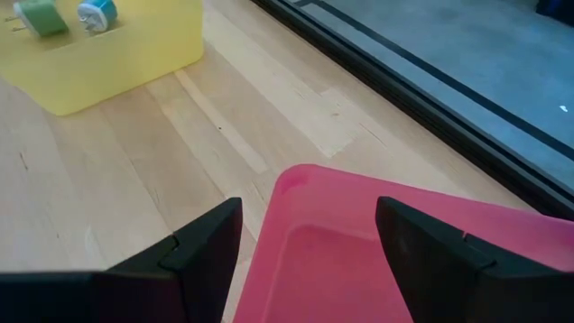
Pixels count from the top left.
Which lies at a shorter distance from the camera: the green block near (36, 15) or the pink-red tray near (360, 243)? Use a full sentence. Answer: In the comparison between the green block near (36, 15) and the pink-red tray near (360, 243), the closer to the camera is the pink-red tray.
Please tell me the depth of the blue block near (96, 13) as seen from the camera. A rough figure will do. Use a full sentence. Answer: The blue block near (96, 13) appears at a camera distance of 0.34 m.
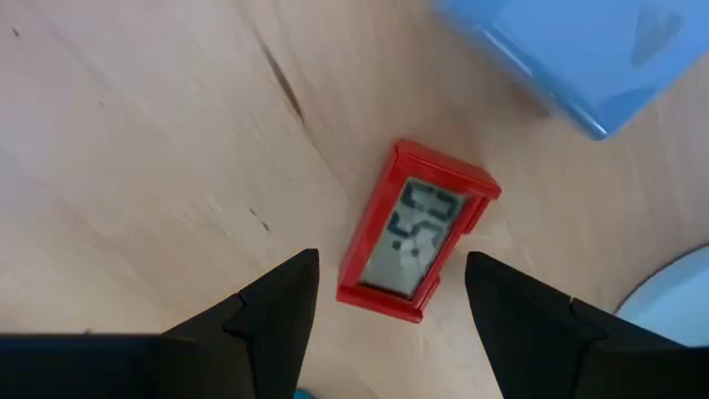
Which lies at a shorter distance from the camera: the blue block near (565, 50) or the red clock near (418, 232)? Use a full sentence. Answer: In the comparison between the blue block near (565, 50) and the red clock near (418, 232), the closer to the camera is the blue block.
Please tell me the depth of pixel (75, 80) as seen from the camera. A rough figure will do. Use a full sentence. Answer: Pixel (75, 80) appears at a camera distance of 0.11 m.
